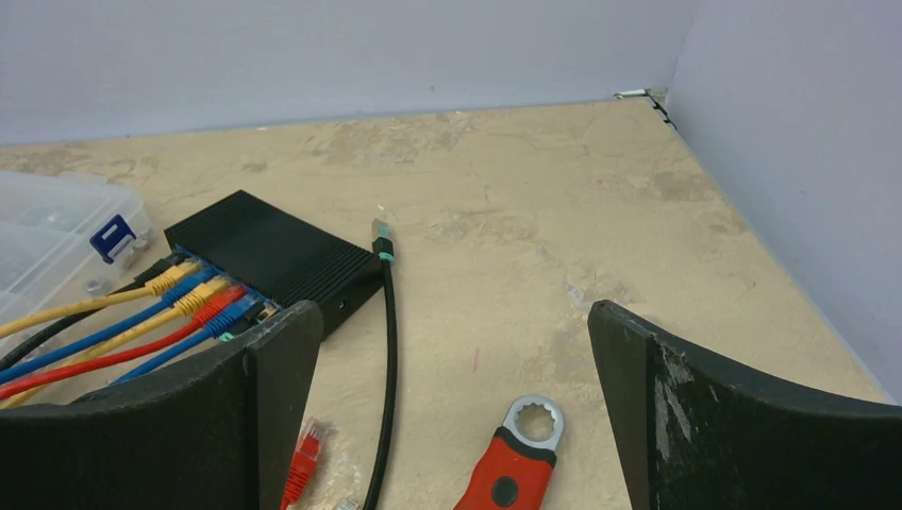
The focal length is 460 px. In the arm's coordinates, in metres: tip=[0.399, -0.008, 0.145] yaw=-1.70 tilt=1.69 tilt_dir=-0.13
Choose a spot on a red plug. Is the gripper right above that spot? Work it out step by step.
Red plug: at (302, 470)
Going straight down, the gripper lands at: (464, 493)
Offset right in the picture ≈ -0.080 m
Offset up in the picture ≈ 0.012 m
Picture right, in the arm's axes = (cos(yaw), sin(yaw)) = (cos(-1.70), sin(-1.70)) = (-0.129, -0.992)
Picture up, in the arm's axes = (-sin(yaw), cos(yaw)) = (0.992, -0.129)
Move = offset right × picture right + offset up × picture up = -0.080 × (-0.129, -0.992) + 0.012 × (0.992, -0.129) = (0.022, 0.078) m
New position = tip + move = (0.399, -0.008) + (0.022, 0.078) = (0.421, 0.070) m
Distance to move = √(0.022² + 0.078²) = 0.081 m
Lined up (within 0.02 m)? 0.081 ≥ 0.02, so no
